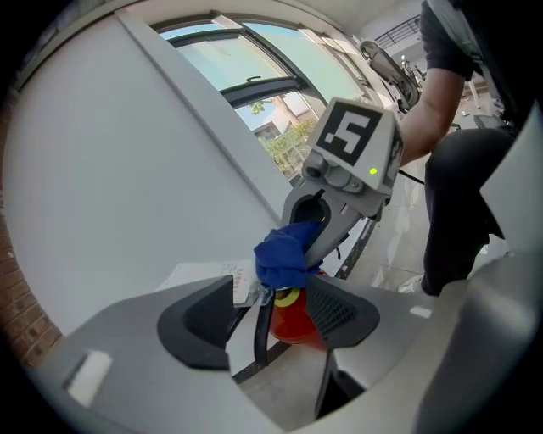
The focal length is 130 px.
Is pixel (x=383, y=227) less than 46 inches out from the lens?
yes
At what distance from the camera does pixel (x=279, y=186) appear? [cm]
about 34.4 centimetres
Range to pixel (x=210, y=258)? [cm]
about 29.3 centimetres
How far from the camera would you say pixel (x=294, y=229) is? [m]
about 0.155 metres
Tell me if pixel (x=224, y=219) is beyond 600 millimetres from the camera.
no
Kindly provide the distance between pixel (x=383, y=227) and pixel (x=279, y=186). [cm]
about 63.3 centimetres
